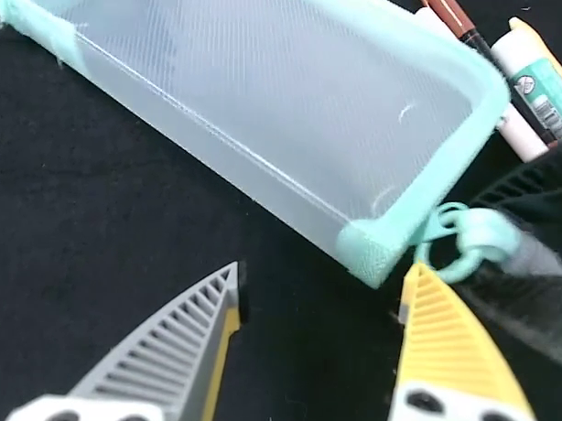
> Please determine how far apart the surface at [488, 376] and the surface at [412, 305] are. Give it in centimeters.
Around 2.7 centimeters.
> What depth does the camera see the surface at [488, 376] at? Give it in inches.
Around 2.9 inches.
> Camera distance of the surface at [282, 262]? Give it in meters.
Around 0.182 meters.
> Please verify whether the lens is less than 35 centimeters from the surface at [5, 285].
Yes.
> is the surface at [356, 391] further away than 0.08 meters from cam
Yes.
